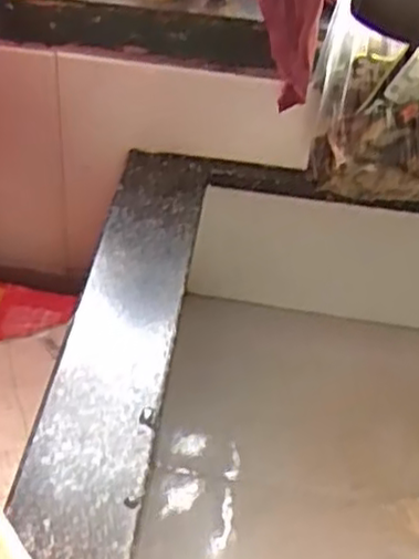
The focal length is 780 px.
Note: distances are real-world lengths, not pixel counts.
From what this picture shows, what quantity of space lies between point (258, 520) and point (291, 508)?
30mm

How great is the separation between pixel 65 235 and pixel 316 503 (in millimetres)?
350

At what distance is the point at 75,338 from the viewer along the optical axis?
1.791 feet

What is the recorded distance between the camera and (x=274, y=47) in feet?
1.938

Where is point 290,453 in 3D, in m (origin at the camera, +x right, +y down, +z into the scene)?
(0.071, 0.151, 0.700)

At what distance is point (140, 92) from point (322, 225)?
0.208 m

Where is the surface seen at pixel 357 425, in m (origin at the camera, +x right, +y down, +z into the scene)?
(0.134, 0.131, 0.721)

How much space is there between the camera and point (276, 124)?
65.4 centimetres

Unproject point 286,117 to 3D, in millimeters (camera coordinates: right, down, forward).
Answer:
(66, -137, 650)

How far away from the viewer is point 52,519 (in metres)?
0.446

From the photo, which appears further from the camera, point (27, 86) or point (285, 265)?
point (285, 265)

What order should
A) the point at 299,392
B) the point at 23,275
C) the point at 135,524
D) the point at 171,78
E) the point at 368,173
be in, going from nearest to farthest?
1. the point at 135,524
2. the point at 368,173
3. the point at 171,78
4. the point at 299,392
5. the point at 23,275

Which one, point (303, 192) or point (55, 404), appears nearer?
point (55, 404)

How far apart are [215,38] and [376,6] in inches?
7.29

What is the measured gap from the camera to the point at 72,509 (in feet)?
1.483

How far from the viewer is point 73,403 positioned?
1.650ft

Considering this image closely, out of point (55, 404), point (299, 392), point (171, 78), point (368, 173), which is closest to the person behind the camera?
point (55, 404)

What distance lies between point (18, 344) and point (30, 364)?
0.033 meters

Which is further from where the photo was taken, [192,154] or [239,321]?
[239,321]

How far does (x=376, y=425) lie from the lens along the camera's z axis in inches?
28.52

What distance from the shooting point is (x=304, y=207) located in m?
0.714

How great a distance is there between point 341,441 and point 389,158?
0.265 metres

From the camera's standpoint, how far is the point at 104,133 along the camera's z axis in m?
0.707
